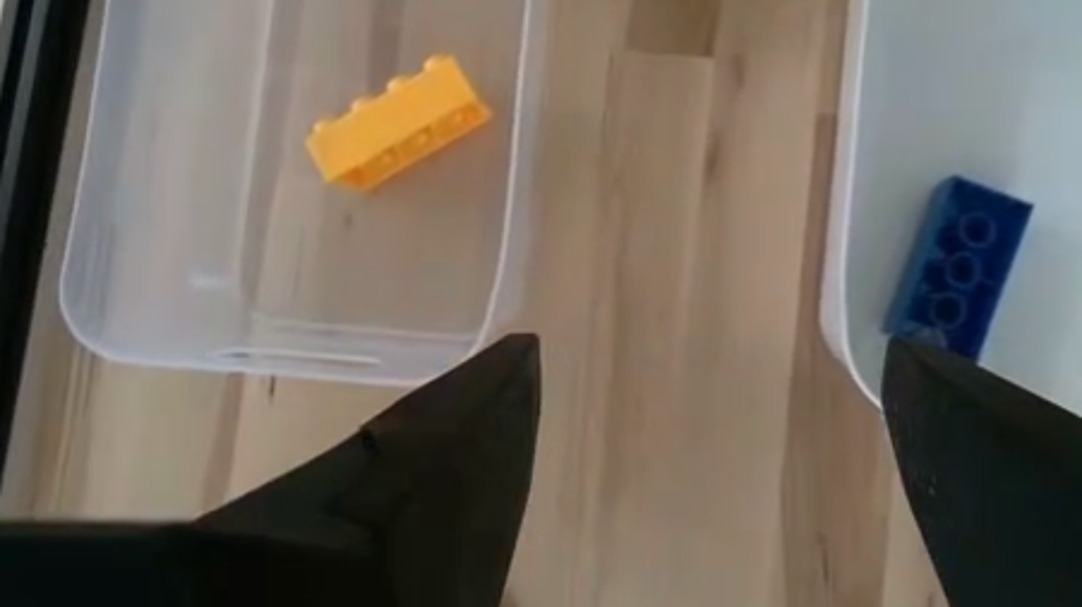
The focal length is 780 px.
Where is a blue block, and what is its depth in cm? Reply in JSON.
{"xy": [956, 262], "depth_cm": 29.4}
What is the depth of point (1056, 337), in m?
0.310
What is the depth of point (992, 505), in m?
0.081
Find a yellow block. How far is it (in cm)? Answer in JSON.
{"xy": [394, 123], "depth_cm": 29.4}
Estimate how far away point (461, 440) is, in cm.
7.2
